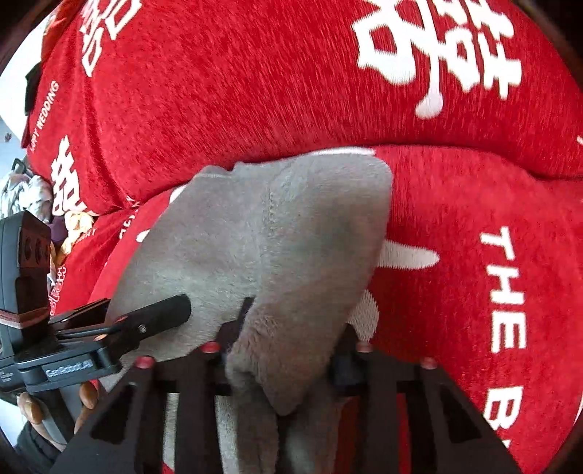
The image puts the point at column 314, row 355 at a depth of 0.079 m.
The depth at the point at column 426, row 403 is 0.048 m.
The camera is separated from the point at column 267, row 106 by 0.193 m.
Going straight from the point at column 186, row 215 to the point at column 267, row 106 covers 0.136 m.
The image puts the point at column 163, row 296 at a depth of 0.146 m.
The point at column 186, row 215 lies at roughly 0.201 m from the camera.
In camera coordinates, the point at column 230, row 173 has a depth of 0.256 m.
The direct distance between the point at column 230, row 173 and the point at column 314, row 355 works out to 0.234 m.
